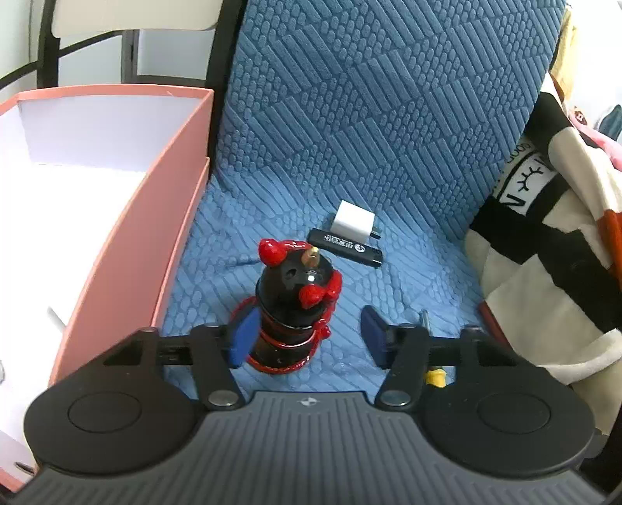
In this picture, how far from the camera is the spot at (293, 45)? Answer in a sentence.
From where the picture was taken, the spot at (293, 45) is about 9.6 in away.
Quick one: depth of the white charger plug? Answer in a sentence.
Measured from the camera, the white charger plug is 12.6 in away.
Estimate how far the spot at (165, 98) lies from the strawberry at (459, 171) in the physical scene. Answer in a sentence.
I don't see any strawberry in this image.
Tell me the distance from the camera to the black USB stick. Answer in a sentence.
The black USB stick is at a depth of 12.4 in.
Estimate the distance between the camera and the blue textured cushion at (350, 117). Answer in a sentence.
Seen from the camera, the blue textured cushion at (350, 117) lies at a depth of 11.8 in.
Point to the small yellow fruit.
There isn't a small yellow fruit in this view.
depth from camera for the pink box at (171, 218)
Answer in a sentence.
Seen from the camera, the pink box at (171, 218) lies at a depth of 7.9 in.
